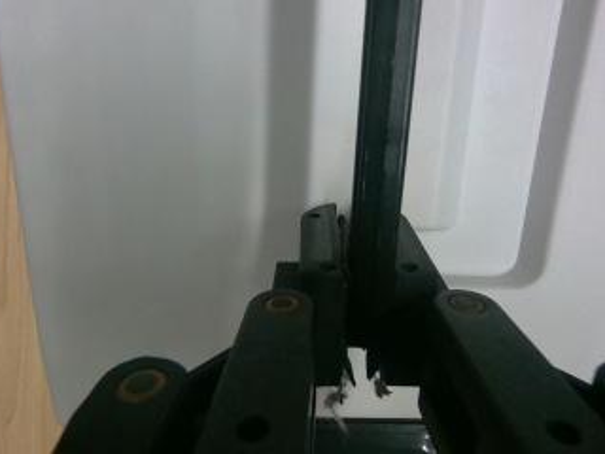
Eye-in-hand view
camera depth of pixel x=6, y=305 ... 27.5 centimeters
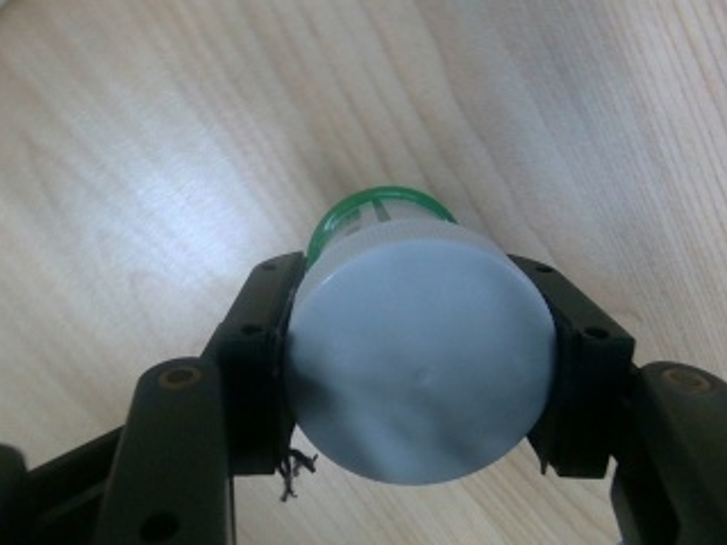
camera depth of pixel x=141, y=171 ... 14.3 centimeters
